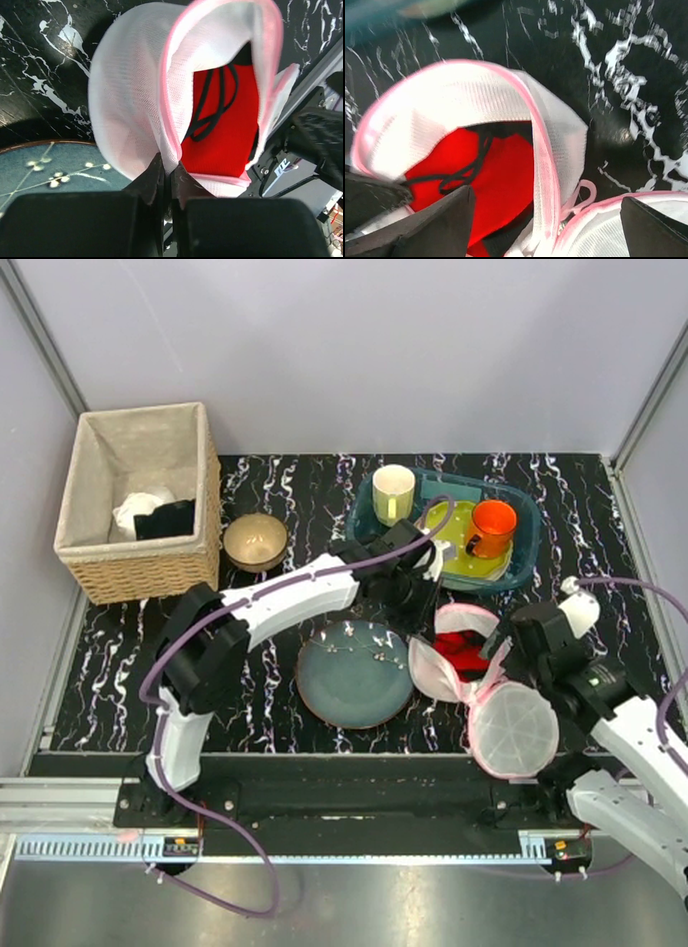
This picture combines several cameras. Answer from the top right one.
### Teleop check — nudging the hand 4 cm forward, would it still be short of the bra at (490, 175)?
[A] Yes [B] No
A

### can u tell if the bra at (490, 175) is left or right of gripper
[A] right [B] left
B

